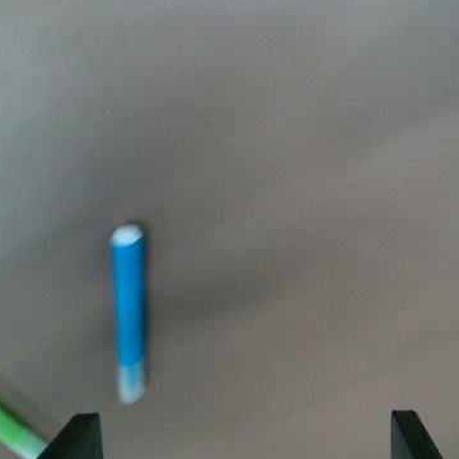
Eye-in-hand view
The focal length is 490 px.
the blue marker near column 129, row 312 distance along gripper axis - 14.0 cm
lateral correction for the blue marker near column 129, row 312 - Left
